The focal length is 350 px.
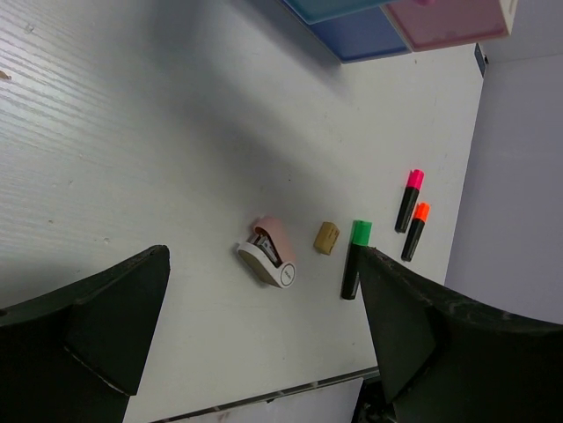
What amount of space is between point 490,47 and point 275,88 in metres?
0.770

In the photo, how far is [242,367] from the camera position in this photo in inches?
13.05

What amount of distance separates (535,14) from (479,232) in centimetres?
46.3

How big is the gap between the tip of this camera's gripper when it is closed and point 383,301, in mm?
55

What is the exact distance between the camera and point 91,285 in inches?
3.85

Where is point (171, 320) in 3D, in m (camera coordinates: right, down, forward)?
(-0.080, 0.081, 0.266)

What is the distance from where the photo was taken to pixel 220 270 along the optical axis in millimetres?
296

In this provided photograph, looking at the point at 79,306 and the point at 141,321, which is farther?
the point at 141,321

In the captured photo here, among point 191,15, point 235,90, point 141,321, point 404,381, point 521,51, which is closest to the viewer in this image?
point 404,381

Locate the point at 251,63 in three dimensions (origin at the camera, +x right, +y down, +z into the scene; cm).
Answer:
(-2.0, -12.8, 29.2)

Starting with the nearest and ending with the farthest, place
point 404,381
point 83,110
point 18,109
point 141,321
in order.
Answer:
point 404,381 → point 141,321 → point 18,109 → point 83,110

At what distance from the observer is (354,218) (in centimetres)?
45.2

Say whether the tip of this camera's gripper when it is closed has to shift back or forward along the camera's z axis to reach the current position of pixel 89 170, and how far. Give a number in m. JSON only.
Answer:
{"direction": "forward", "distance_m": 0.060}

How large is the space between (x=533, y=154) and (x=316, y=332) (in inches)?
27.55

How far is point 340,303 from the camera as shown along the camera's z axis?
45.5 centimetres

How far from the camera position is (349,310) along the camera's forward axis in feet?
1.563

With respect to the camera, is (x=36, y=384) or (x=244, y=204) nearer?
(x=36, y=384)

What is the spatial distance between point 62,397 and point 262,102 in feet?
0.891

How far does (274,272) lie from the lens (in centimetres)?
30.9

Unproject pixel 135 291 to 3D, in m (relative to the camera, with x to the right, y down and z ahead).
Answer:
(-0.047, 0.026, 0.116)

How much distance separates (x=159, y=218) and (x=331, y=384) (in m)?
0.346

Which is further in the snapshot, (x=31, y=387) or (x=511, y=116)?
(x=511, y=116)

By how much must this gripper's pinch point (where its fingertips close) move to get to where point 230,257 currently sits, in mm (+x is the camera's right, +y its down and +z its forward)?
(-33, 21, 153)

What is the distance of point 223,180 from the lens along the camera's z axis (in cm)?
28.7

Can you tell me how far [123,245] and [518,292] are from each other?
2.687ft

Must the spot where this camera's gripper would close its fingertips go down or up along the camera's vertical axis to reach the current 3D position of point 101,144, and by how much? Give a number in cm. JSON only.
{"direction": "up", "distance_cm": 6.0}

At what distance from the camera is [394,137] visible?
1.667 feet
